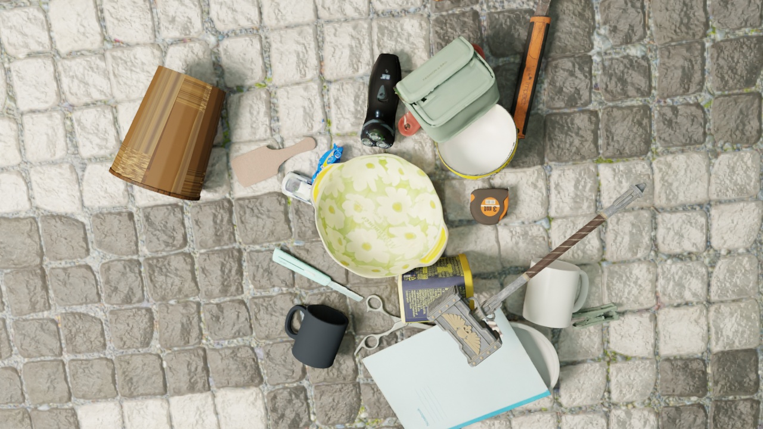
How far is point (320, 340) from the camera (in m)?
0.854
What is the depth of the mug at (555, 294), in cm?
86.4
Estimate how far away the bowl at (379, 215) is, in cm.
83.6
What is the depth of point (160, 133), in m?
0.746
